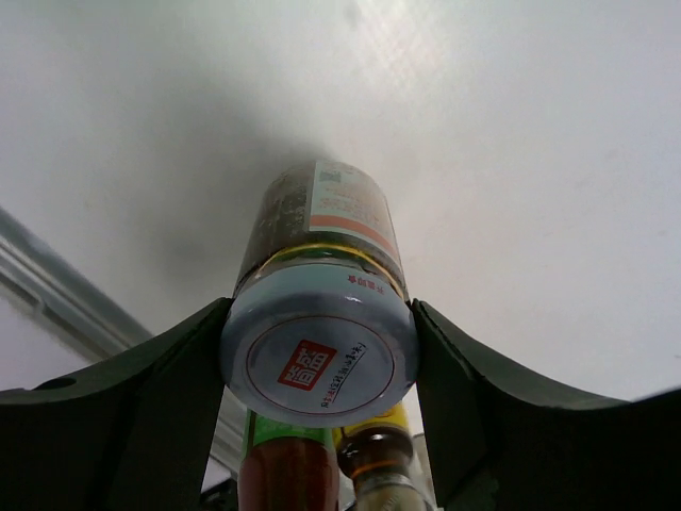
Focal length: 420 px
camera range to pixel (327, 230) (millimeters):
137
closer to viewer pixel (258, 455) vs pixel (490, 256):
pixel (258, 455)
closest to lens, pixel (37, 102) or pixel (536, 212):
pixel (37, 102)
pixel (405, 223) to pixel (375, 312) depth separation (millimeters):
143
